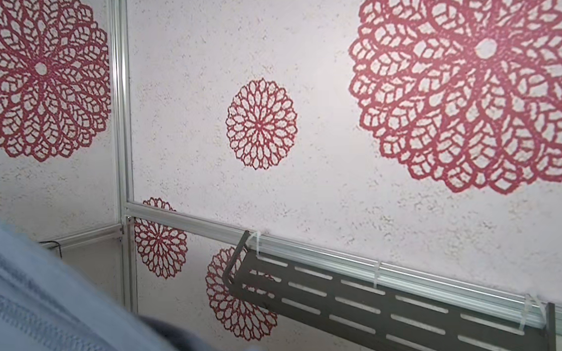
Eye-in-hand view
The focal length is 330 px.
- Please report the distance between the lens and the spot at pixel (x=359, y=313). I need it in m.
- About 0.548 metres.
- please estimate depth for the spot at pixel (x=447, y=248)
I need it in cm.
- Somewhere near 54.7 centimetres.
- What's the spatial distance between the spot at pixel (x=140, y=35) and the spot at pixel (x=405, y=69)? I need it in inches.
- Looks like 24.6 inches.
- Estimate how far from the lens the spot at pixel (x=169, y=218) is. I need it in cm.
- Roughly 78.7 centimetres from the viewpoint.
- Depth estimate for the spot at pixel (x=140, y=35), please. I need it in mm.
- Roughly 806 millimetres from the viewpoint.
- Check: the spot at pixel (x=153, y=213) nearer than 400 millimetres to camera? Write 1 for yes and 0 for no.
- 0
